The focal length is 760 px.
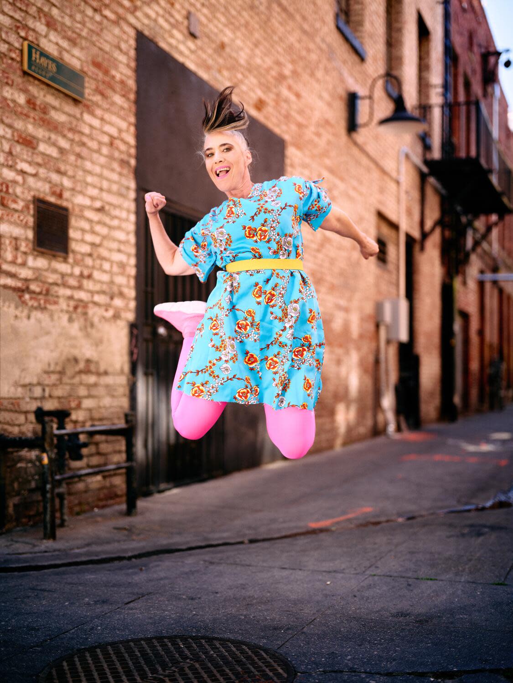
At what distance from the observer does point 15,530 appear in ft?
16.5

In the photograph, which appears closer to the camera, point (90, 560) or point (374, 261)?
point (90, 560)

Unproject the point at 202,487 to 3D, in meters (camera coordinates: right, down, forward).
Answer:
(-0.51, 1.38, 7.18)

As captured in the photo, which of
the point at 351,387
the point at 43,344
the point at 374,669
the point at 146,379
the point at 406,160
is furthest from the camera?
the point at 406,160

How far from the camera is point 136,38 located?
21.0 feet

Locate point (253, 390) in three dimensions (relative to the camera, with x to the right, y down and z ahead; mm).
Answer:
(-12, 189, 2924)

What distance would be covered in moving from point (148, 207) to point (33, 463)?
2881 mm

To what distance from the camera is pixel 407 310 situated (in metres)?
13.3

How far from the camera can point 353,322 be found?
452 inches

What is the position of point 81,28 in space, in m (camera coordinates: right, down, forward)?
(-1.33, -2.38, 5.75)

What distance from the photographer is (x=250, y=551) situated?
4762mm

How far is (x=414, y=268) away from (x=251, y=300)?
12.7 meters

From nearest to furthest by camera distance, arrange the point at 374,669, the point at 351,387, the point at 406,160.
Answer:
the point at 374,669 < the point at 351,387 < the point at 406,160

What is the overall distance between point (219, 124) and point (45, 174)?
2.83 m

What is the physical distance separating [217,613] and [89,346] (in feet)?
9.65

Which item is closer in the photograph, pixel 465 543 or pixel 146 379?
pixel 465 543

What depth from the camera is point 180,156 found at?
275 inches

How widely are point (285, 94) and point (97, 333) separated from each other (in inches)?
181

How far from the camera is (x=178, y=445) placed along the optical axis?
7105mm

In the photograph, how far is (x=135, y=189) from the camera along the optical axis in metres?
6.42

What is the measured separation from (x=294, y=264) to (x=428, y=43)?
1423 cm

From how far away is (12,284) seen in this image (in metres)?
5.07

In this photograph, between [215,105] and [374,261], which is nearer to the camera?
[215,105]
